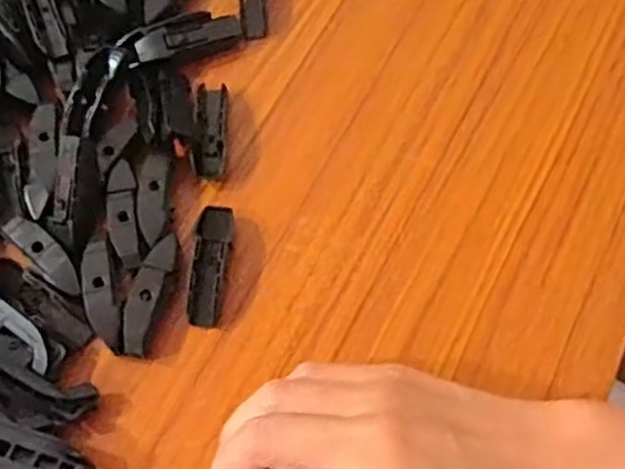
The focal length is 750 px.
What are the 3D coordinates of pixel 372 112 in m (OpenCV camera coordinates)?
(0.030, -0.061, 0.372)

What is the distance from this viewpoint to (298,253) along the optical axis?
13.54 inches

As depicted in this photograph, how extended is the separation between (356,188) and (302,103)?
0.054 metres

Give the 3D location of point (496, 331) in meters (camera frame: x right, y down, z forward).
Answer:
(0.080, 0.042, 0.333)

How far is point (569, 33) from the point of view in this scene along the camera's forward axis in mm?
390

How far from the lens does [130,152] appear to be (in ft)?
1.130

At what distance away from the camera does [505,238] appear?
1.146 feet

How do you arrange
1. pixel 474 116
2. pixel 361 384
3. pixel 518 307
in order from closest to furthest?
pixel 361 384
pixel 518 307
pixel 474 116

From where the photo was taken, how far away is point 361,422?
262mm

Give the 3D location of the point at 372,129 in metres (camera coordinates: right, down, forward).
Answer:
(0.030, -0.052, 0.368)

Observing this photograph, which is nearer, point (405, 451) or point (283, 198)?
point (405, 451)

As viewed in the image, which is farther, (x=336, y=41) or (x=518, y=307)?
(x=336, y=41)

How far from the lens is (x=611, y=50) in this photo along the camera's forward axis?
0.388 meters

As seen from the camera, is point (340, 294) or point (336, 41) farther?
point (336, 41)

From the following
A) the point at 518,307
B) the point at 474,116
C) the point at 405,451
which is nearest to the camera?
the point at 405,451

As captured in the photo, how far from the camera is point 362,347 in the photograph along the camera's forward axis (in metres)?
0.327

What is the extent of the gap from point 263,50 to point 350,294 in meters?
0.136

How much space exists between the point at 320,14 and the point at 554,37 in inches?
4.90

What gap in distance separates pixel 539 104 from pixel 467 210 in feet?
0.232

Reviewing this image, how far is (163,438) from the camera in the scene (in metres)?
0.315

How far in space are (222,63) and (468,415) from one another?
0.208m

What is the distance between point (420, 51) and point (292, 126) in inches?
3.14

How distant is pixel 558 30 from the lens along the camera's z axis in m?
0.390
